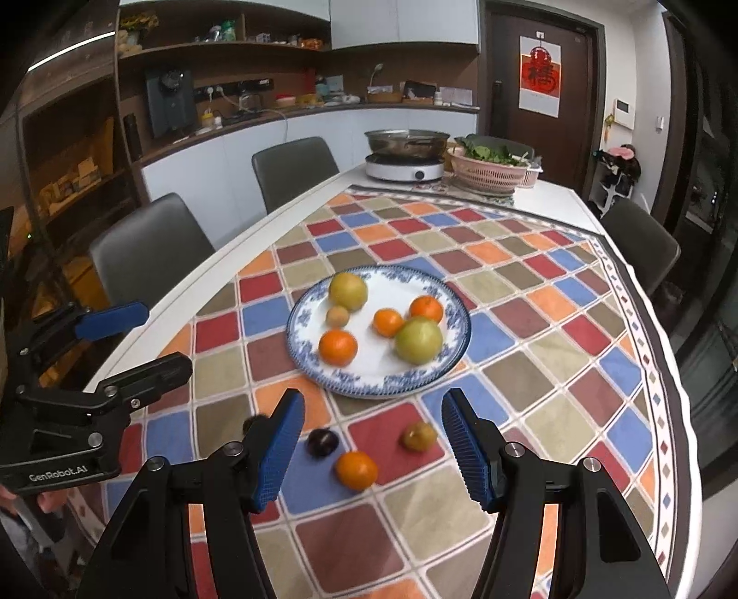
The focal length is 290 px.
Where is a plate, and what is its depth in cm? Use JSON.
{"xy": [375, 375], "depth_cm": 28.1}
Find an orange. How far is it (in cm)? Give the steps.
Location: (336, 346)
Opposite edges: (319, 344), (357, 351)
Span in pixels = √((357 - 319)² + (351 - 344)²) = 39 px
Real span ≈ 3.9 cm
Distance = focal length · real span / span in pixels = 290 · 3.9 / 39 = 29.0 cm
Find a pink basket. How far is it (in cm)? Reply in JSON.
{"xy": [483, 175], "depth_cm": 63.5}
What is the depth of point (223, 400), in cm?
26.8
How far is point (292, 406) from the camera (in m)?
0.106
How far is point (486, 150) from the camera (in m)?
0.732
